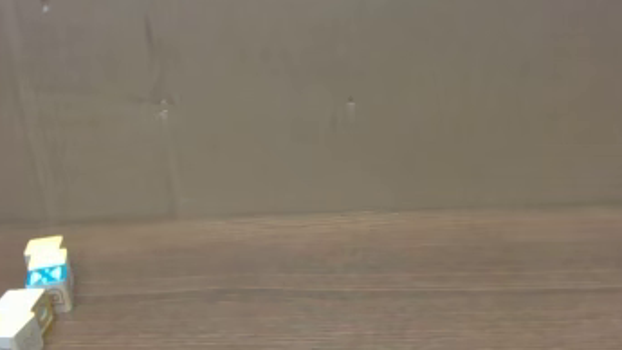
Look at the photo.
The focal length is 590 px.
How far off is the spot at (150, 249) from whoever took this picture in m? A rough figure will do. 0.58m
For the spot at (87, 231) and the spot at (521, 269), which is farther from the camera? The spot at (87, 231)
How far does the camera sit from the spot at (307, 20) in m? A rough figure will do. 0.57m
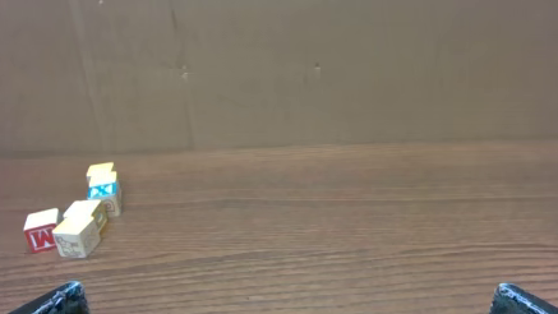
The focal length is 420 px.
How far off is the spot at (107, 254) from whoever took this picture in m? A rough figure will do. 0.42m
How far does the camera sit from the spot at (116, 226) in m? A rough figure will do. 0.47m
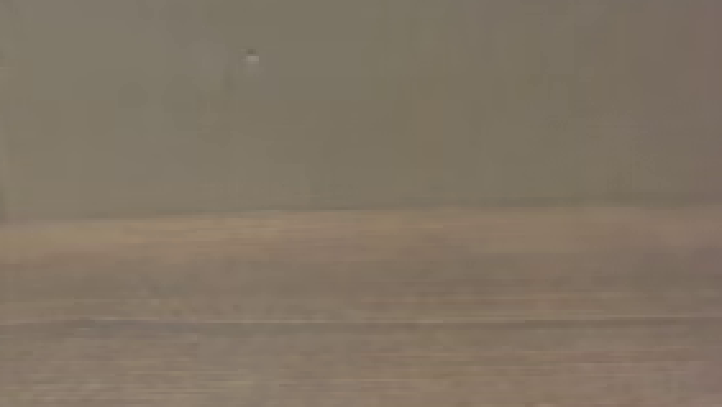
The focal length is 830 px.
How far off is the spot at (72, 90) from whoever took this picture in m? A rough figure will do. 0.58m
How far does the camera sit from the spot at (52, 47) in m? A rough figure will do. 0.56m
